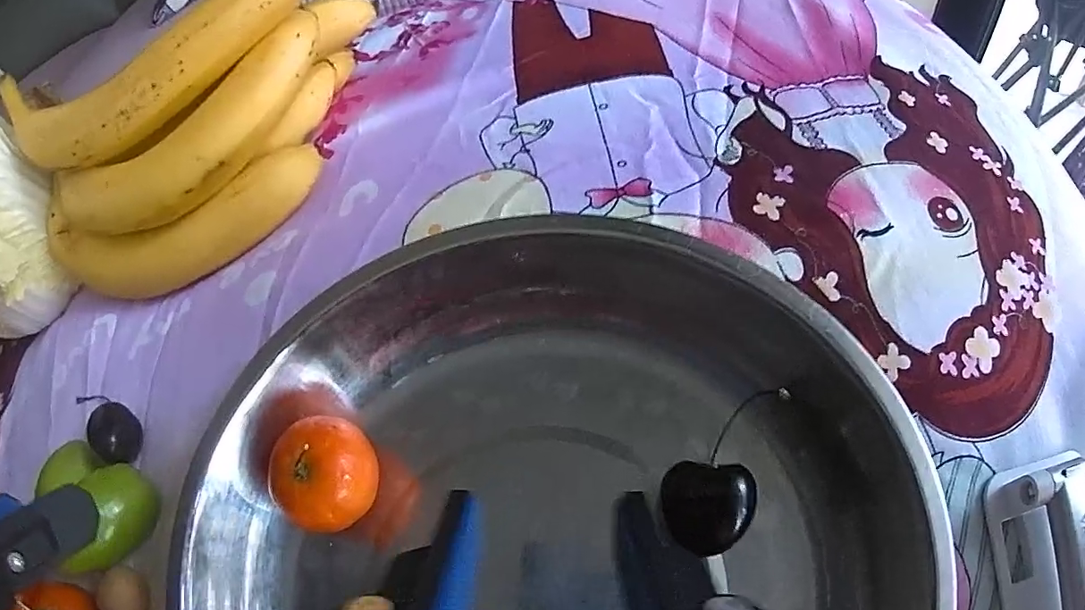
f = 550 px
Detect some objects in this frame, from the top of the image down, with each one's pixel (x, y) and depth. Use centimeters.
1. yellow banana bunch: [202, 153]; 19.9 cm
2. yellow banana bunch: [163, 260]; 22.1 cm
3. green fruit: [128, 505]; 16.7 cm
4. dark cherry: [705, 508]; 14.0 cm

